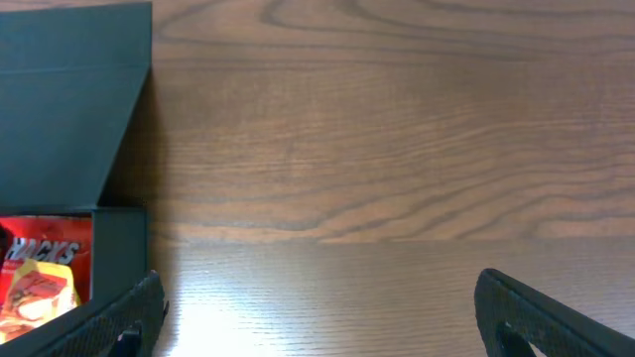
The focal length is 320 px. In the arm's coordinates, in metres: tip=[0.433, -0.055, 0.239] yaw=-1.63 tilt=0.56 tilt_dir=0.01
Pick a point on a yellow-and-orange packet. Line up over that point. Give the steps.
Yellow-and-orange packet: pixel (43, 297)
Spot straight below the gripper: (325, 240)
Gap right in the image ≈ -0.228 m
Gap up in the image ≈ -0.044 m
Image right, in the arm's axes = (cos(yaw), sin(yaw)) = (cos(-1.63), sin(-1.63)) = (-0.059, -0.998)
Image up, in the arm's axes = (-sin(yaw), cos(yaw)) = (0.998, -0.059)
Move = gap right × image right + gap up × image up = -0.228 × (-0.059, -0.998) + (-0.044) × (0.998, -0.059) = (-0.030, 0.230) m
Goal = tip + move = (0.433, -0.055) + (-0.030, 0.230) = (0.403, 0.175) m
Length of the move = √((-0.030)² + 0.230²) = 0.232 m
Lined up before the move (within 0.02 m)? 0.232 ≥ 0.02, so no
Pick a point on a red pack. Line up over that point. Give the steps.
Red pack: pixel (52, 239)
Spot straight below the gripper: (325, 240)
Gap right in the image ≈ -0.256 m
Gap up in the image ≈ 0.000 m
Image right, in the arm's axes = (cos(yaw), sin(yaw)) = (cos(-1.63), sin(-1.63)) = (-0.059, -0.998)
Image up, in the arm's axes = (-sin(yaw), cos(yaw)) = (0.998, -0.059)
Move = gap right × image right + gap up × image up = -0.256 × (-0.059, -0.998) + 0.000 × (0.998, -0.059) = (0.015, 0.255) m
Goal = tip + move = (0.433, -0.055) + (0.015, 0.255) = (0.448, 0.200) m
Length of the move = √(0.015² + 0.255²) = 0.255 m
Lined up before the move (within 0.02 m)? 0.255 ≥ 0.02, so no
